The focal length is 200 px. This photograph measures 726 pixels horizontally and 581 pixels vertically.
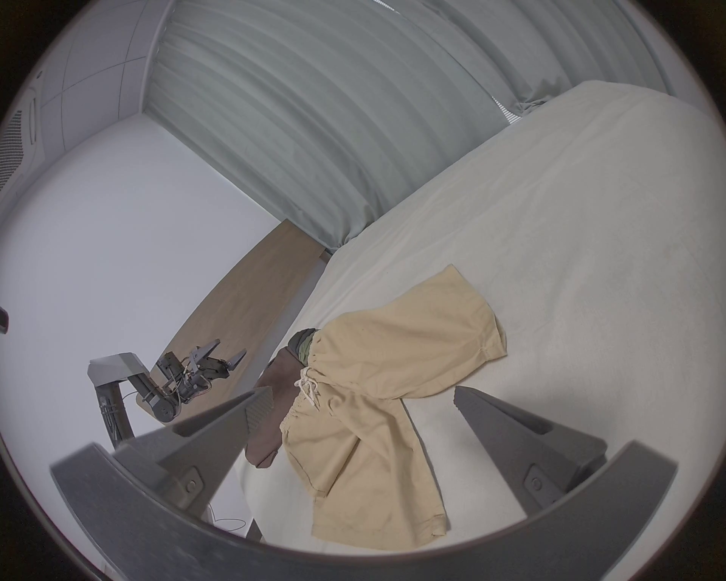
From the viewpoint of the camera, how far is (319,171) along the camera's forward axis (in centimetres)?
110.2

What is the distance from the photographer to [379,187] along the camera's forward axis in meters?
1.091

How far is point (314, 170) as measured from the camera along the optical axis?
1100 mm

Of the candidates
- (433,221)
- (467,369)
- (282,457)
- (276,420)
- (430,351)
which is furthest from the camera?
(433,221)

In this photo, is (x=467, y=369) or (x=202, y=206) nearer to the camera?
(x=467, y=369)

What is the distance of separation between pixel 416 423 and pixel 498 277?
0.237 m

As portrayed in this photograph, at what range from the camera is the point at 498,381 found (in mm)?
174

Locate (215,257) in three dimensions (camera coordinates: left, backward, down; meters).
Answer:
(0.922, -1.043, -0.215)

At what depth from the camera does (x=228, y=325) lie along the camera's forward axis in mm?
909

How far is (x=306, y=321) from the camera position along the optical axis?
34.55 inches

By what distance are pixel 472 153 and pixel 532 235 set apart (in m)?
0.776

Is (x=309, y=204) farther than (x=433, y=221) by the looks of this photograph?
Yes

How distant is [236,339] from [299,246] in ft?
2.566

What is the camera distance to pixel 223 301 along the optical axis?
93.6 cm

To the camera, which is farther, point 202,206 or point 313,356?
point 202,206

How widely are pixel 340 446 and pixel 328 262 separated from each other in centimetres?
128.1

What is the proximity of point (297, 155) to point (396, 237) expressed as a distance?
0.903 metres

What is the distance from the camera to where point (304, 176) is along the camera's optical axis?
3.761 ft

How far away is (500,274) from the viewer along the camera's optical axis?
0.850 feet

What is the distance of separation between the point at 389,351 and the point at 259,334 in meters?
0.904

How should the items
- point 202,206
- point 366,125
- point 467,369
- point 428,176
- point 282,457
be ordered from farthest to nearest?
point 202,206 > point 428,176 > point 366,125 > point 282,457 > point 467,369

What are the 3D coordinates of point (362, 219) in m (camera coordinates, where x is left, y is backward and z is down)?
(-0.002, -1.254, -0.477)

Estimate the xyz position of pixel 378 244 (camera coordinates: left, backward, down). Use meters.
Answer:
(-0.070, -0.831, -0.200)
